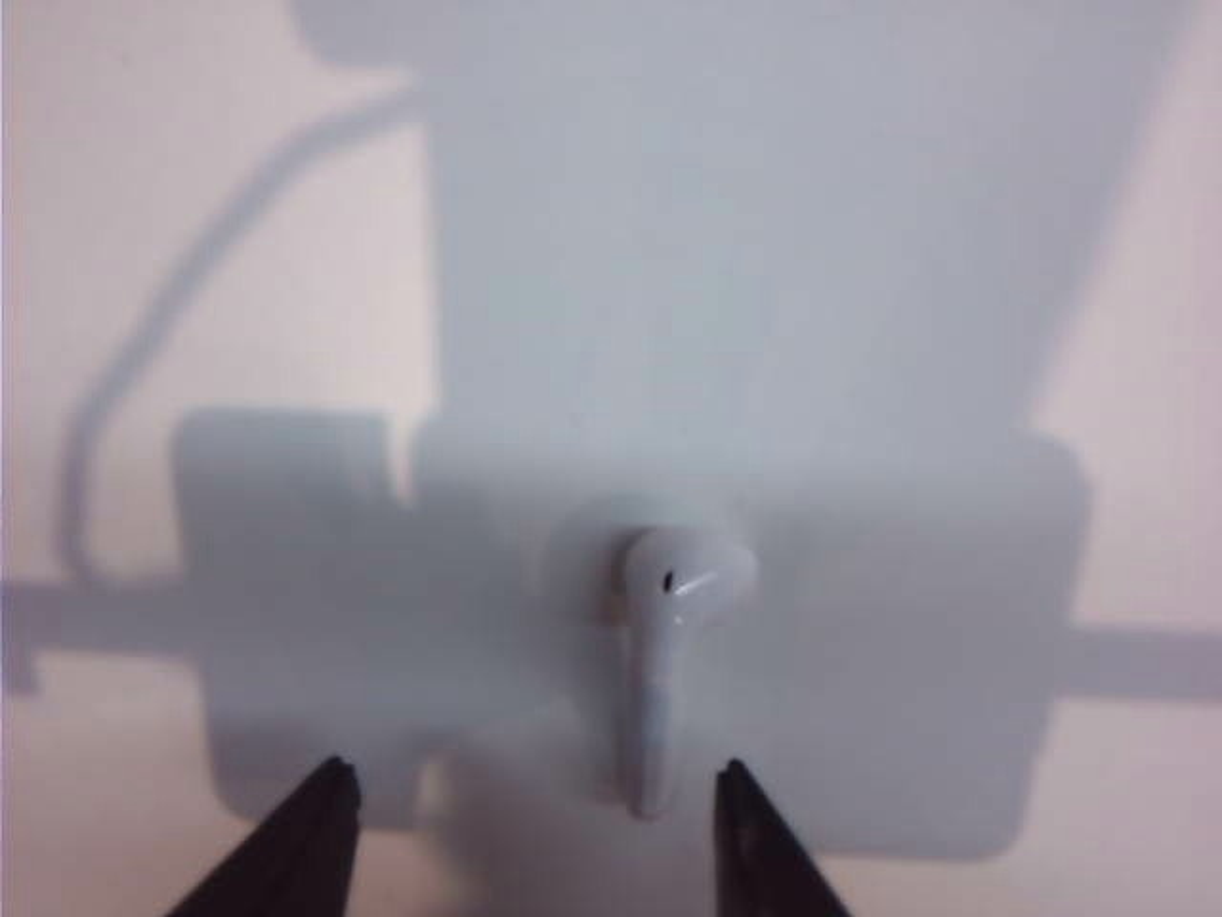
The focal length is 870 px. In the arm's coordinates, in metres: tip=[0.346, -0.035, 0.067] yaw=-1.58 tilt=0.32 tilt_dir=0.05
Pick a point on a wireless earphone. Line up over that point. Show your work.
Wireless earphone: pixel (659, 652)
Going straight down, the gripper lands at: (568, 661)
Gap right in the image ≈ 0.013 m
Gap up in the image ≈ 0.003 m
Image right, in the arm's axes = (cos(yaw), sin(yaw)) = (cos(-1.58), sin(-1.58)) = (-0.009, -1.000)
Image up, in the arm's axes = (-sin(yaw), cos(yaw)) = (1.000, -0.009)
Move = gap right · image right + gap up · image up = 0.013 · (-0.009, -1.000) + 0.003 · (1.000, -0.009) = (0.003, -0.013) m
New position = tip + move = (0.346, -0.035) + (0.003, -0.013) = (0.349, -0.048) m
Distance to move = √(0.003² + (-0.013)²) = 0.013 m
Lined up before moving (within 0.02 m)? 0.013 < 0.02, so yes
